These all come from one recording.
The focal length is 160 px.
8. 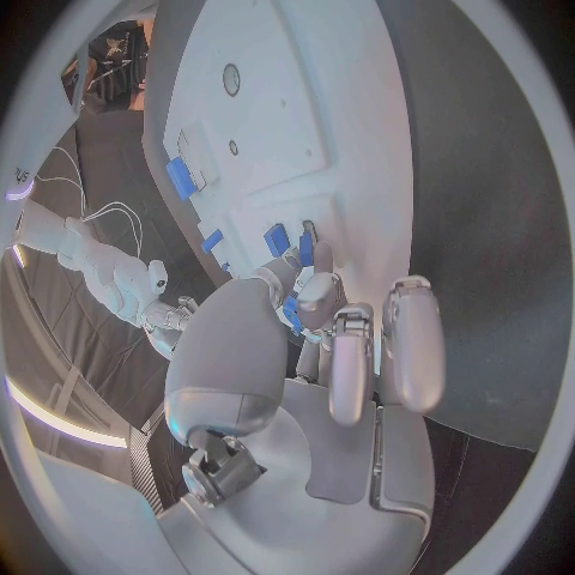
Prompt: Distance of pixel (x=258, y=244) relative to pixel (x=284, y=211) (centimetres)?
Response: About 8.7 cm

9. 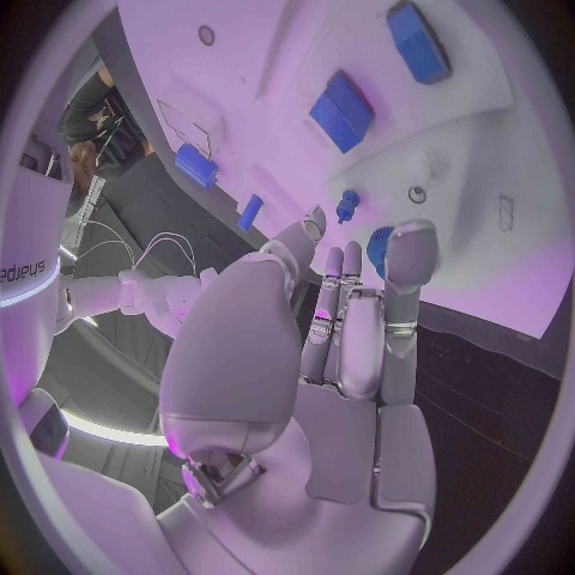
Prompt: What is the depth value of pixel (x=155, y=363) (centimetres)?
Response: About 104.1 cm

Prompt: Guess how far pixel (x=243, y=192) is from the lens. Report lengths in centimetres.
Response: About 20.9 cm

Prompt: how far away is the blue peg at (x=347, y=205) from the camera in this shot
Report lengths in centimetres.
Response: About 11.3 cm

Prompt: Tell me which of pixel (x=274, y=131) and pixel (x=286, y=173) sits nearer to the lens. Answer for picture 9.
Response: Pixel (x=274, y=131)

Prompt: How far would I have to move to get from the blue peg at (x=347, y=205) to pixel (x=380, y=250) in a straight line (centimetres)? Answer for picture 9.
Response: About 4.7 cm

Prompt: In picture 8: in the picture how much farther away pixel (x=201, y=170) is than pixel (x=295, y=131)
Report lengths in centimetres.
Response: About 7.6 cm

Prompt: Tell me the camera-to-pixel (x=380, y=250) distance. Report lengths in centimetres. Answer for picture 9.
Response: About 13.1 cm

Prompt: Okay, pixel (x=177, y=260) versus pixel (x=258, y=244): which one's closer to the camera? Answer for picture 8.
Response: Pixel (x=258, y=244)

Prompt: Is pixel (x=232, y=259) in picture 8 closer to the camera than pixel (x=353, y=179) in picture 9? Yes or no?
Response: No

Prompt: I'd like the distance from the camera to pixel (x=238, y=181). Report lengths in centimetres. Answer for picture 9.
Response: About 20.5 cm

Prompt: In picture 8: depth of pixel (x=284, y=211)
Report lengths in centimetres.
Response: About 13.9 cm

